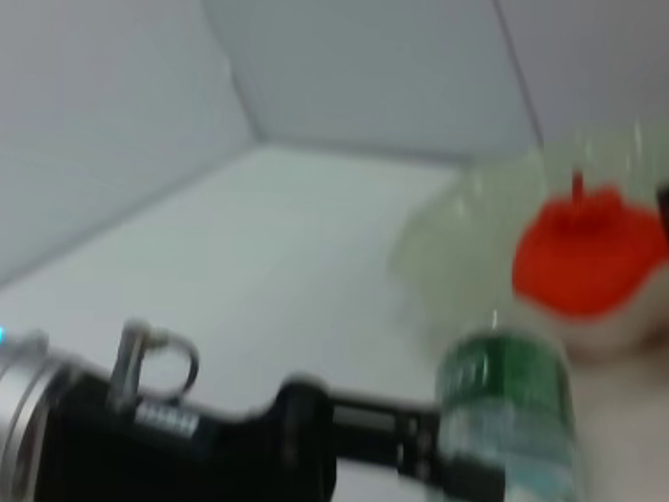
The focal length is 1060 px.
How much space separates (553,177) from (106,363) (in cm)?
33.3

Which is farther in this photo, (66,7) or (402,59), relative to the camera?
(66,7)

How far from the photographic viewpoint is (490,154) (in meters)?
0.814

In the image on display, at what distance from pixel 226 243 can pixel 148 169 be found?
0.203 metres

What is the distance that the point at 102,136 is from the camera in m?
1.006

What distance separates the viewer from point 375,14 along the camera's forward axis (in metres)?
0.829

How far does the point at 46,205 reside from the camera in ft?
3.251

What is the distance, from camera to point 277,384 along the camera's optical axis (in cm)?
63.7

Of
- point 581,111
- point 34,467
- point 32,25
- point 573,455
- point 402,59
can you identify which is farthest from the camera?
point 32,25

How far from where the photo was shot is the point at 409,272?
61.6cm

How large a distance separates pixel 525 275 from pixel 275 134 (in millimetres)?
550

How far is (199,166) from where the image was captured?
1068 mm

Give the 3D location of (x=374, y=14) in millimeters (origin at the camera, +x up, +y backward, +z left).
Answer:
(186, -831, -31)

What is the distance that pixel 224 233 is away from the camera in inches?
35.34

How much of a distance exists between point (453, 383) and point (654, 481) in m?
0.090

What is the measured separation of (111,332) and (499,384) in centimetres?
41.8

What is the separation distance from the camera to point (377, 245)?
2.505ft

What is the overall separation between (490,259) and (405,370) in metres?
0.087

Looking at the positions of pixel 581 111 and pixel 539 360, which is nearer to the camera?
pixel 539 360

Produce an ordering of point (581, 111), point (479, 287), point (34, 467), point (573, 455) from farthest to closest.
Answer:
1. point (581, 111)
2. point (479, 287)
3. point (573, 455)
4. point (34, 467)

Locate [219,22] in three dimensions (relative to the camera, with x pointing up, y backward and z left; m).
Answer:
(0.223, -1.025, 0.112)

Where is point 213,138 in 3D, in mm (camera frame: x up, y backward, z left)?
(114, -1070, 122)

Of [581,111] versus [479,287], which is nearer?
[479,287]
